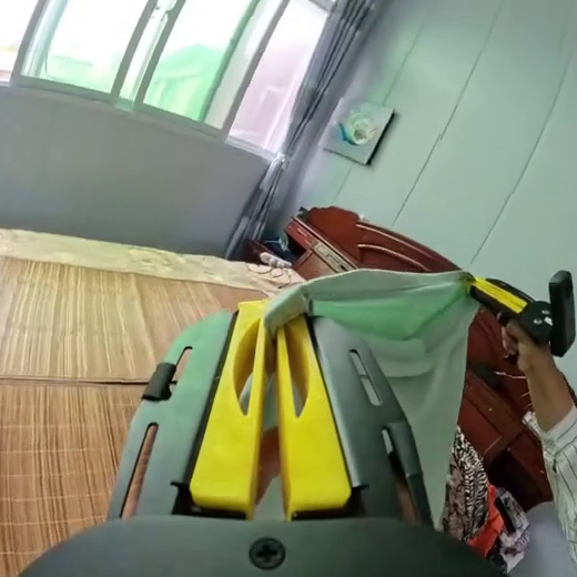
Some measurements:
What's the z-distance of pixel (424, 57) from the camera?
1: 6.3 ft
2: 3.8 ft
1
From the camera, how far is pixel (61, 291)?
1: 5.9 ft
2: 3.6 ft
2
How much further from the lens than pixel (63, 179) is pixel (260, 228)?
1: 6.7 ft
2: 13.3 ft
3: 3.4 ft
3
Can you estimate how far pixel (63, 179) is from pixel (373, 474)?
1: 0.9 ft
2: 1.9 ft
3: 4.0 ft
4: 8.5 ft
4
